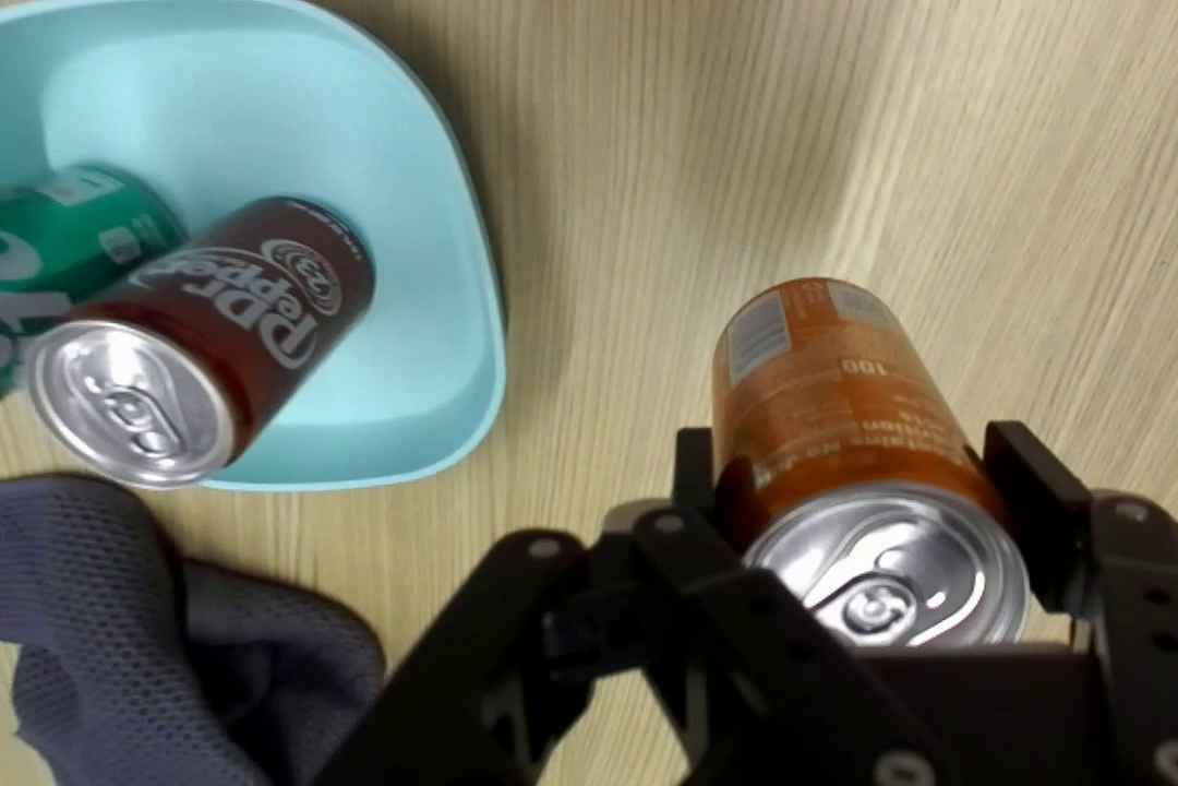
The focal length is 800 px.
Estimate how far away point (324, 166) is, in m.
0.290
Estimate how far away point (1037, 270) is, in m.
0.304
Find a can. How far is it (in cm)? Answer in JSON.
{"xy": [171, 364], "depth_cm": 21.1}
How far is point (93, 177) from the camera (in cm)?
28.1
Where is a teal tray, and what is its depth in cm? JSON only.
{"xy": [235, 96], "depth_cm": 27.9}
